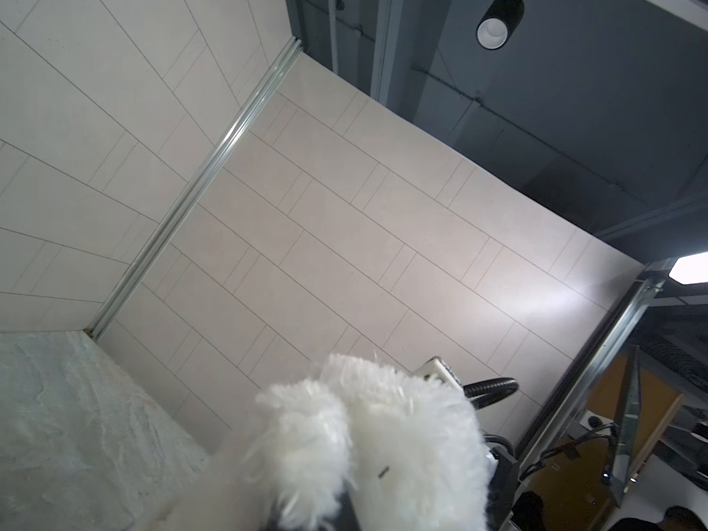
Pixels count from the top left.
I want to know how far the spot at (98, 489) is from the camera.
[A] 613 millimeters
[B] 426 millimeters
B
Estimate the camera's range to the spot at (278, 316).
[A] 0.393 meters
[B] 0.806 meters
B
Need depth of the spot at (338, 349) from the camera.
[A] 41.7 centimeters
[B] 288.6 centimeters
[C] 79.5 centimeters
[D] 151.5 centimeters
C
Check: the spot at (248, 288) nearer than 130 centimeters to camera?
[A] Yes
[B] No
A
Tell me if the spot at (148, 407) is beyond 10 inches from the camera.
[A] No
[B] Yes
B
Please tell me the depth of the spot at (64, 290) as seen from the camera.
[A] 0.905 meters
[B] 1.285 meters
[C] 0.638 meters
C
